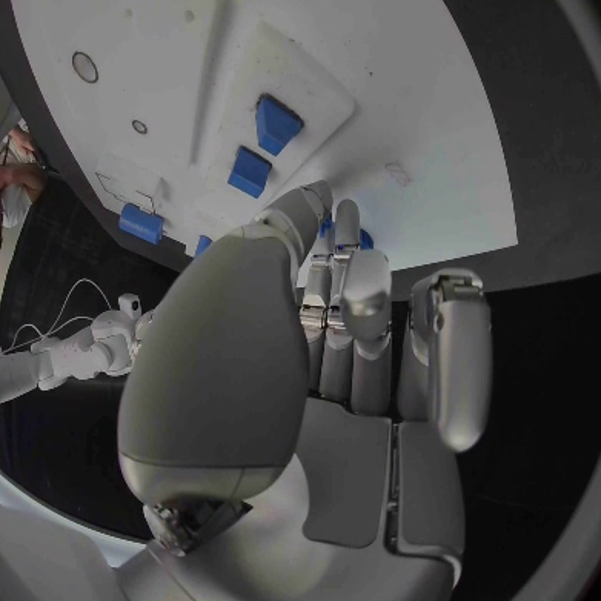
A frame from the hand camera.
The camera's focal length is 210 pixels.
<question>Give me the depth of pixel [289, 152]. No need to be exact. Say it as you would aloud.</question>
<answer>Ten centimetres</answer>
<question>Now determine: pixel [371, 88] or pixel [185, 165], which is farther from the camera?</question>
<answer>Pixel [185, 165]</answer>
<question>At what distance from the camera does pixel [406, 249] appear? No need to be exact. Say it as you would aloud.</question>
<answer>Eighteen centimetres</answer>
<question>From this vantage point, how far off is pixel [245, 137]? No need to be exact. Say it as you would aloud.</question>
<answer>Ten centimetres</answer>
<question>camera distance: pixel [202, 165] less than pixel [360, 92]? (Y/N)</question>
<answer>N</answer>
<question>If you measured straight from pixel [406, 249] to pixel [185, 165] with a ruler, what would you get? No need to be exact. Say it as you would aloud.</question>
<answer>Twenty centimetres</answer>
